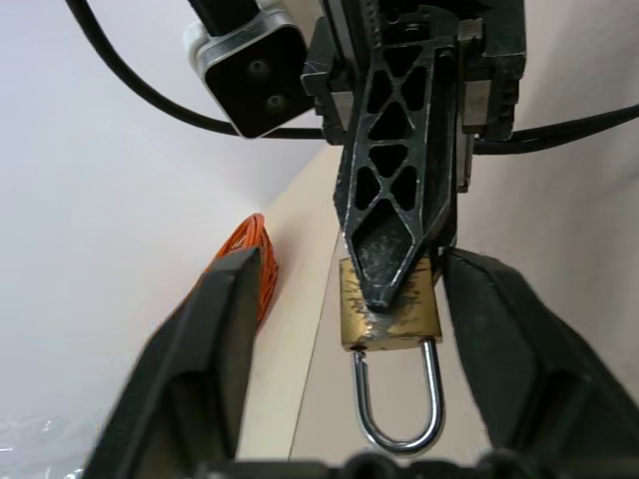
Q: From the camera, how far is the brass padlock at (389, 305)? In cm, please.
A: 8.8 cm or so.
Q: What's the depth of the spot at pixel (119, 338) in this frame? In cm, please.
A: 61.6 cm from the camera.
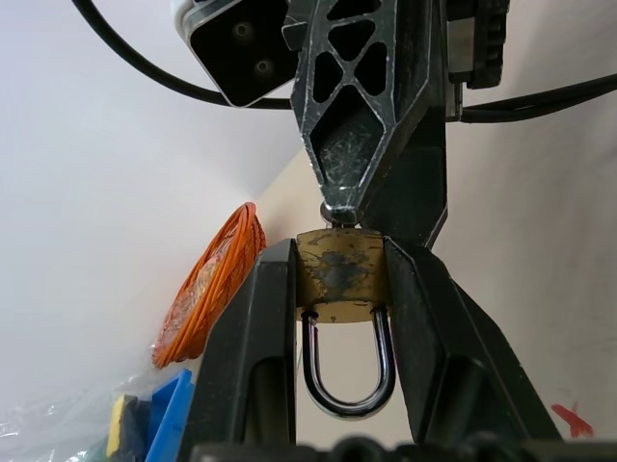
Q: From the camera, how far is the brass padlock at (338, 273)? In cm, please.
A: 8.9 cm or so.
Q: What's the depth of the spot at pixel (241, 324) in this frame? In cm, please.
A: 6.6 cm from the camera.
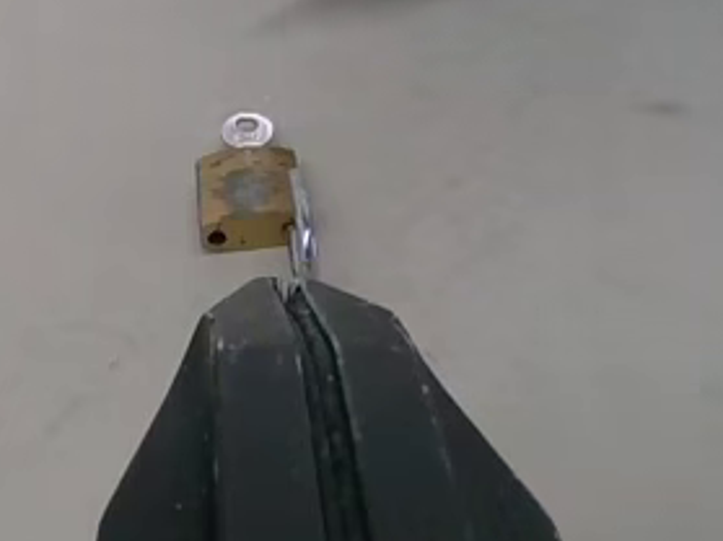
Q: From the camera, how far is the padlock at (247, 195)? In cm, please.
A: 21.4 cm or so.
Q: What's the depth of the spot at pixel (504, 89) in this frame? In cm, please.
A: 24.6 cm from the camera.
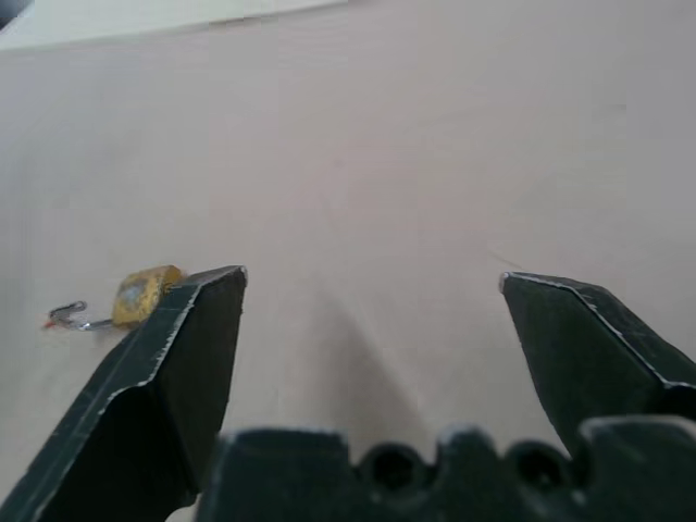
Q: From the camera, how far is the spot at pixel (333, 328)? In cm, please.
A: 13.9 cm or so.
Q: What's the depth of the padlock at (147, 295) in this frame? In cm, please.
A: 16.2 cm from the camera.
